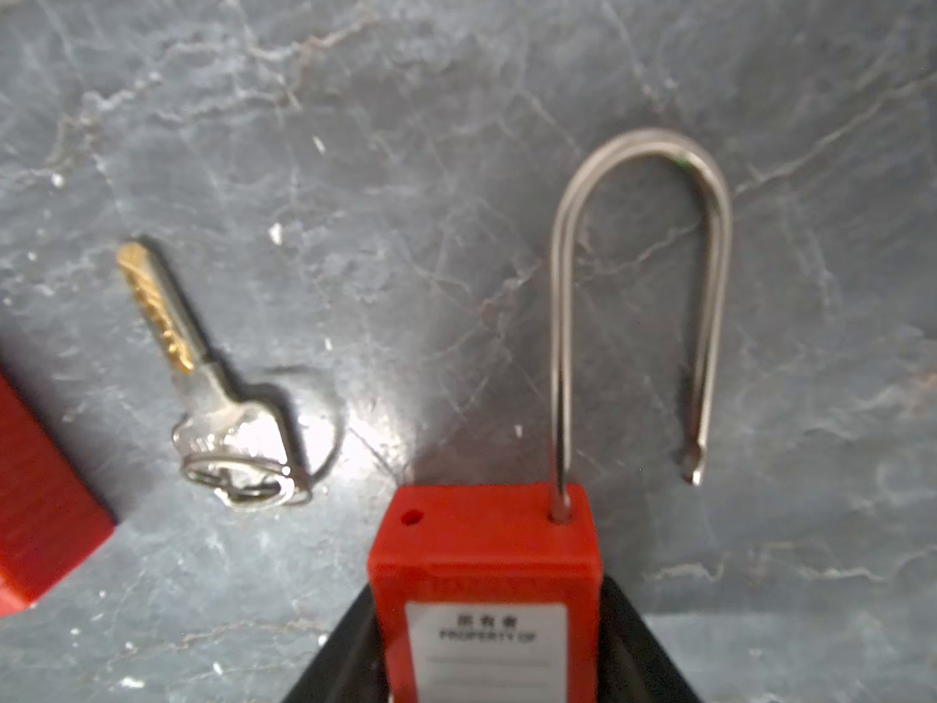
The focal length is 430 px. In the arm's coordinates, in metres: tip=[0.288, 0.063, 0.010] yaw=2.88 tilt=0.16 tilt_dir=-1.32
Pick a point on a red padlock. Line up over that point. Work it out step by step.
Red padlock: pixel (487, 574)
Where the gripper would land: (486, 593)
Error right in the picture ≈ 0.001 m
Error up in the picture ≈ 0.022 m
Picture right, in the arm's axes = (cos(yaw), sin(yaw)) = (cos(2.88), sin(2.88)) = (-0.966, 0.259)
Picture up, in the arm's axes = (-sin(yaw), cos(yaw)) = (-0.259, -0.966)
Move = error right * picture right + error up * picture up = 0.001 * (-0.966, 0.259) + 0.022 * (-0.259, -0.966) = (-0.007, -0.021) m
Target = tip + move = (0.288, 0.063) + (-0.007, -0.021) = (0.281, 0.042) m
Length of the move = sqrt((-0.007)^2 + (-0.021)^2) = 0.022 m
Already lined up (within 0.02 m)? 0.022 >= 0.02, so no
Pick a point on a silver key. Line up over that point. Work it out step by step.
Silver key: pixel (230, 434)
Where the gripper would land: (486, 593)
Error right in the picture ≈ -0.052 m
Error up in the picture ≈ 0.034 m
Picture right, in the arm's axes = (cos(yaw), sin(yaw)) = (cos(2.88), sin(2.88)) = (-0.966, 0.259)
Picture up, in the arm's axes = (-sin(yaw), cos(yaw)) = (-0.259, -0.966)
Move = error right * picture right + error up * picture up = -0.052 * (-0.966, 0.259) + 0.034 * (-0.259, -0.966) = (0.041, -0.046) m
Target = tip + move = (0.288, 0.063) + (0.041, -0.046) = (0.329, 0.017) m
Length of the move = sqrt(0.041^2 + (-0.046)^2) = 0.062 m
Already lined up (within 0.02 m)? 0.062 >= 0.02, so no
